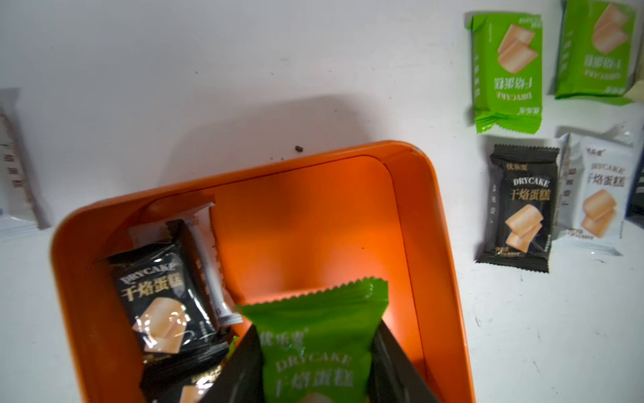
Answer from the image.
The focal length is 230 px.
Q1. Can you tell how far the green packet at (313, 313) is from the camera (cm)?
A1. 7.3

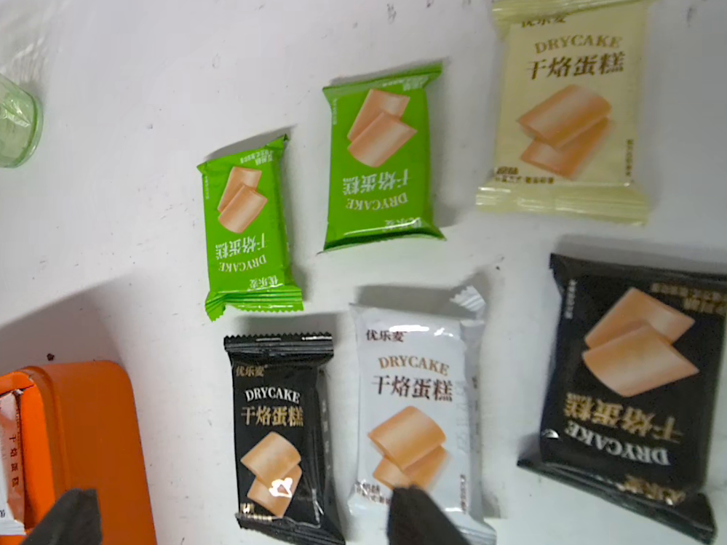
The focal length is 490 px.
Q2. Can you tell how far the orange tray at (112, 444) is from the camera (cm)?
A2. 23.6

